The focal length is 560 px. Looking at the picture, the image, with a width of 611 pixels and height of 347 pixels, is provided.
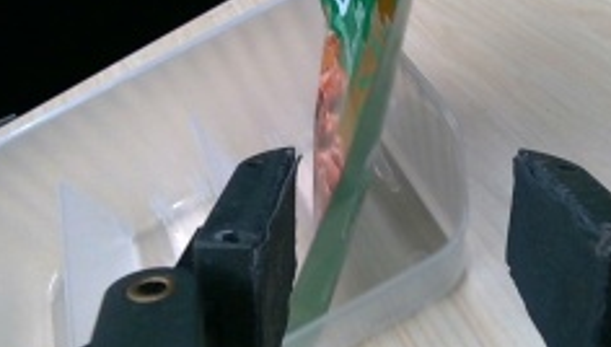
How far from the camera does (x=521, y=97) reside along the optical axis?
0.306 metres

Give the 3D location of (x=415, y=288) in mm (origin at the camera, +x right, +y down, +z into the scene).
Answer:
(46, 47, 230)

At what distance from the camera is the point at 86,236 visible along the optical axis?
29.9 cm

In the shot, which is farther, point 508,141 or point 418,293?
point 508,141

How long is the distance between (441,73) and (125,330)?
0.996ft

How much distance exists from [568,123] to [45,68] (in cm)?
80.0

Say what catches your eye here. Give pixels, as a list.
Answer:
- packet [371,9]

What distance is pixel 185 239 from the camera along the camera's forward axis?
0.326 metres

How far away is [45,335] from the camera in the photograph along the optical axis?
318 mm

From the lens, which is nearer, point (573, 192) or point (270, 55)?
point (573, 192)

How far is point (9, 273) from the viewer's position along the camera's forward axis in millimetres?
313

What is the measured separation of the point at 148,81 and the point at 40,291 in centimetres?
14.1

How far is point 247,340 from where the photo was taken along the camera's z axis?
0.249ft

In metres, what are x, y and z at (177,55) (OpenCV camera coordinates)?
(-0.062, -0.058, 0.278)

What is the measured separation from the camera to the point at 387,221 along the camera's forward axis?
11.45 inches

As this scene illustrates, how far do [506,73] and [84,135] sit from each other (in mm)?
234

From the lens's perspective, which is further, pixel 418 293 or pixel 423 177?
pixel 423 177

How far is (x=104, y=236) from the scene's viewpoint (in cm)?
31.4
